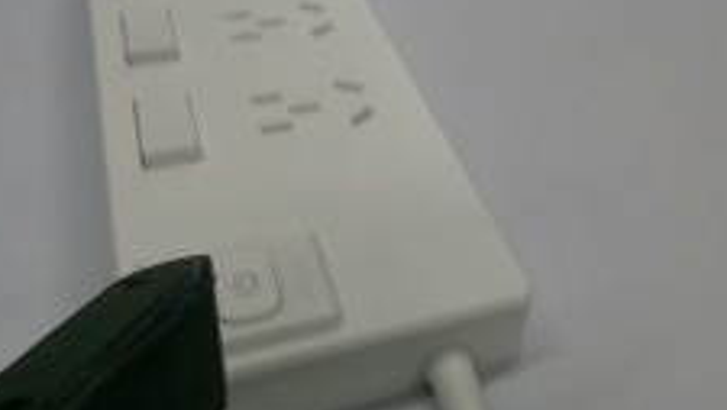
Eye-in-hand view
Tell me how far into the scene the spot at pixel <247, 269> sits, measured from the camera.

about 15.4cm

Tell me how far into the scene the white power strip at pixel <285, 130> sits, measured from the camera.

about 19.0cm

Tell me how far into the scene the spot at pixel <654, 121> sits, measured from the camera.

about 23.9cm

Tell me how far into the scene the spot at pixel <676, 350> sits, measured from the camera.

about 17.1cm

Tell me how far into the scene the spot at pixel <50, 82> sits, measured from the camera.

about 24.3cm

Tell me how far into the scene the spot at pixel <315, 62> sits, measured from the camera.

about 21.3cm

